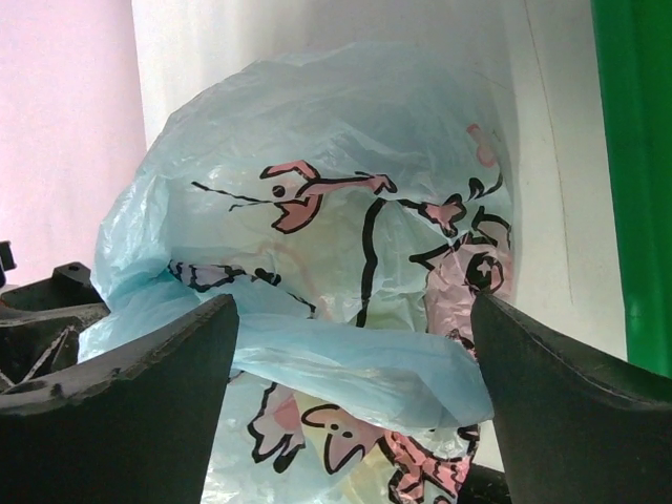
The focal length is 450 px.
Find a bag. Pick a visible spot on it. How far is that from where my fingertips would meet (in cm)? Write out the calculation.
Where the fingertips would meet: pixel (354, 306), depth ≈ 14.9 cm
Bag: pixel (314, 202), depth ≈ 19.6 cm
Ahead = object depth − fingertip depth = 19.6 − 14.9 = 4.7 cm
Right of the fingertips ≈ -1.8 cm
Down from the fingertips ≈ -4.0 cm
Total distance = √(ahead² + right² + down²) = √(4.7² + (-1.8)² + (-4.0)²) = 6.4 cm
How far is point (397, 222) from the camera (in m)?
0.21
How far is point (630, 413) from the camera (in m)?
0.07
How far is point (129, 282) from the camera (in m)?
0.18
